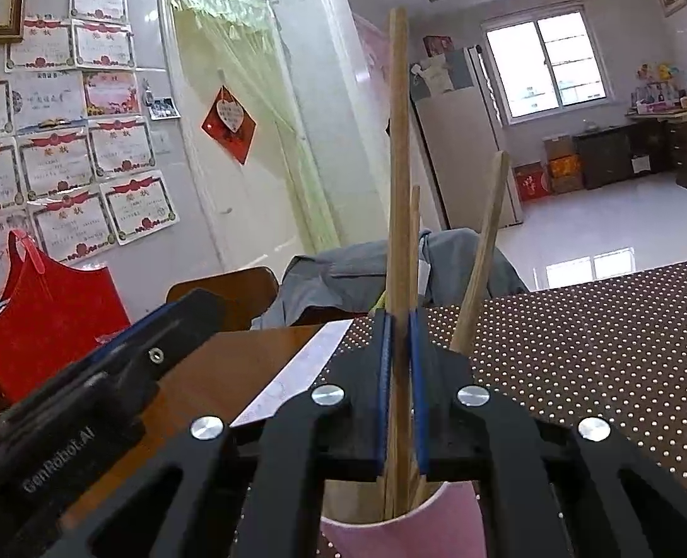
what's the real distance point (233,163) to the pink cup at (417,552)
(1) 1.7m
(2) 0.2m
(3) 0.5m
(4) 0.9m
1
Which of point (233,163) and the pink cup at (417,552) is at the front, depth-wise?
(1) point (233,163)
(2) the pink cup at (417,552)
2
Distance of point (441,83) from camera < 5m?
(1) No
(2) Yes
2
